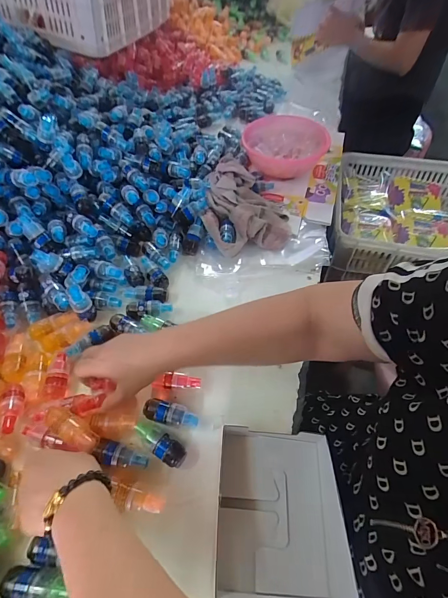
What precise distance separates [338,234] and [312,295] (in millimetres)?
480

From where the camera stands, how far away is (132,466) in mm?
406

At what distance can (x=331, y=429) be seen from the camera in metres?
0.50

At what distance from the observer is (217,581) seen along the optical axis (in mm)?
349

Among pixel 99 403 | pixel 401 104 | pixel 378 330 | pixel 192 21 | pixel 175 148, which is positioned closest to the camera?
pixel 378 330

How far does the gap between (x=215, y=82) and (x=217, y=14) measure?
831 millimetres

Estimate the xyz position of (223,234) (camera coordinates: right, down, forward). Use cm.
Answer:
(-0.1, -12.9, 64.7)

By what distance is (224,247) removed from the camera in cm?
64.1

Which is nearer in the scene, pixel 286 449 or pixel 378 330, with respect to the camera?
pixel 378 330

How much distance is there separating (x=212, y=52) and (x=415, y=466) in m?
1.65

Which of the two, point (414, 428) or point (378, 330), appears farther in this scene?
point (378, 330)

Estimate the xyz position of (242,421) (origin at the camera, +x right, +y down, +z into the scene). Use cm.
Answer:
(2.6, 17.4, 45.7)

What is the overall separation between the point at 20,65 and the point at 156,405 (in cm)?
83.4

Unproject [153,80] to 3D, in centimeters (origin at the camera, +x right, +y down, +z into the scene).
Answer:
(-25.4, -78.3, 115.1)

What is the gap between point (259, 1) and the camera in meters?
1.89

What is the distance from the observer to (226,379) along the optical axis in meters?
0.50

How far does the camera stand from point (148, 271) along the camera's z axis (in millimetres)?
597

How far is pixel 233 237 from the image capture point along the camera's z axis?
2.158 ft

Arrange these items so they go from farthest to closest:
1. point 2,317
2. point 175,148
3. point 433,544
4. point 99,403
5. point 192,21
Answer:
point 192,21
point 175,148
point 2,317
point 99,403
point 433,544

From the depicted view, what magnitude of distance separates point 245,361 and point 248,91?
3.455ft

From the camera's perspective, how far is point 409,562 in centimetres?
23.9

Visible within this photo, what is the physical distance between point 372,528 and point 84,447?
0.33m

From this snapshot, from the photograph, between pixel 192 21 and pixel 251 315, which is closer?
pixel 251 315
